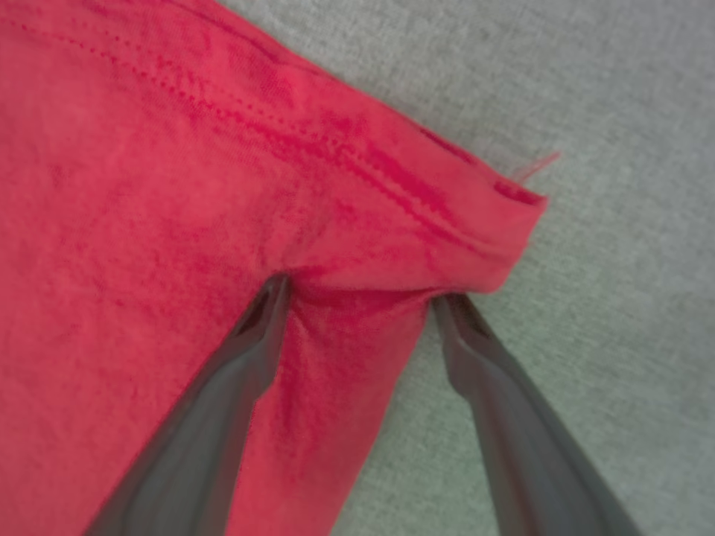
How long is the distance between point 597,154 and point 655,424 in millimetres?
80

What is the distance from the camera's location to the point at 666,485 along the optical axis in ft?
0.360

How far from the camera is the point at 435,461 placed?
10.1cm

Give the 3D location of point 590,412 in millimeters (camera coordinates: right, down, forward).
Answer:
(65, 40, 100)

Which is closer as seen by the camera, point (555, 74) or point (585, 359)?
point (555, 74)

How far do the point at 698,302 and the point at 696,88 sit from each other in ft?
0.172

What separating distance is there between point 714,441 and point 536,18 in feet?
0.429

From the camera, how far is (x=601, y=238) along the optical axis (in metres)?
0.086

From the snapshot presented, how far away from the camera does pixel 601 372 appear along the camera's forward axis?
0.096 meters

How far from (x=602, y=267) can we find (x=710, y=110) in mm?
42

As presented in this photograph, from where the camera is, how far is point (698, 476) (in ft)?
0.361

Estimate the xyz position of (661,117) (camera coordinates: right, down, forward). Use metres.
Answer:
(0.067, -0.033, 0.078)

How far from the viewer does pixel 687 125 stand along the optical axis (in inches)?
3.13

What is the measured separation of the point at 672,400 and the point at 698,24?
9.5cm

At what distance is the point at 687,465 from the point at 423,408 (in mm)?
88

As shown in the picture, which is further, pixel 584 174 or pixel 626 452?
pixel 626 452

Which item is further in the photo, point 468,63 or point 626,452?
point 626,452

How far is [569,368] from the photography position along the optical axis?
9.6 centimetres

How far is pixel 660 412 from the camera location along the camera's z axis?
101mm

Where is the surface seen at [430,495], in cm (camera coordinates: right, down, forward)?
(2.1, 6.6, 10.4)

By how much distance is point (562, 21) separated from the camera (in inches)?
2.81
